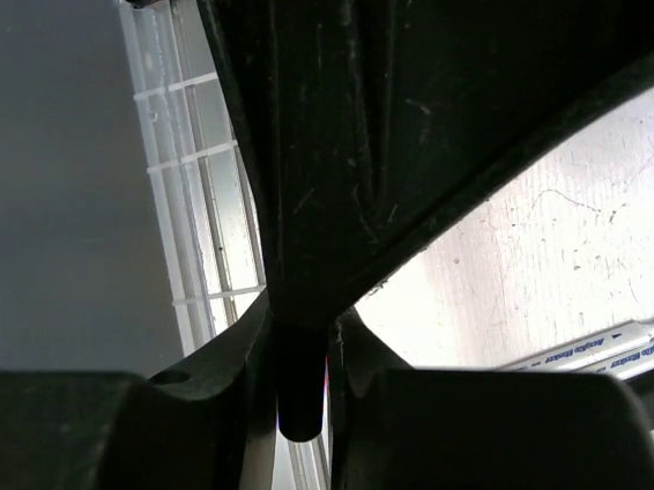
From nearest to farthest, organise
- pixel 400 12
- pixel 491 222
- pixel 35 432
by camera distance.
pixel 35 432 → pixel 400 12 → pixel 491 222

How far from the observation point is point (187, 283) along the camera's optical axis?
33.2 cm

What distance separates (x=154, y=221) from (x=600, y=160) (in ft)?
0.966

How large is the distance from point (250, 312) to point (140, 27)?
295 millimetres

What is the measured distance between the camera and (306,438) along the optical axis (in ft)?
0.419

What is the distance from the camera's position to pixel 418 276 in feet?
0.922

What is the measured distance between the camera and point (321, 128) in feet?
0.242

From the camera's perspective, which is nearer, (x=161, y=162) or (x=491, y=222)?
(x=491, y=222)

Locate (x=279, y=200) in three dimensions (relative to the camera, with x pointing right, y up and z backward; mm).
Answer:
(-9, 8, -83)

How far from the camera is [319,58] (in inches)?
2.69

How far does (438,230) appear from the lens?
73 mm

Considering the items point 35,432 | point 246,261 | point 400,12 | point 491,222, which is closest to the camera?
point 35,432

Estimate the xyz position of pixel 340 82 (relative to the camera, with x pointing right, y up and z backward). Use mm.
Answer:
(2, 25, -69)

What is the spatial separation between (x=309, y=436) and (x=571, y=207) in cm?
20.4

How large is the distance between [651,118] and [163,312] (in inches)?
13.20

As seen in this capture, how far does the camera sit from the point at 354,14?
0.064 meters

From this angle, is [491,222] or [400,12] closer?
[400,12]

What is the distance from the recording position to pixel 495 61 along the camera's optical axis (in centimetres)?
6.0

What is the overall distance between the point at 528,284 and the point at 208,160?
0.225 metres

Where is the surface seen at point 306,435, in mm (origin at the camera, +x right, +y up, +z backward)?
(-6, -53, -127)

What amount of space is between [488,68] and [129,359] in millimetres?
362

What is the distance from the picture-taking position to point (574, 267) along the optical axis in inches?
10.04

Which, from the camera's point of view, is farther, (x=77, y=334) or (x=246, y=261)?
(x=77, y=334)
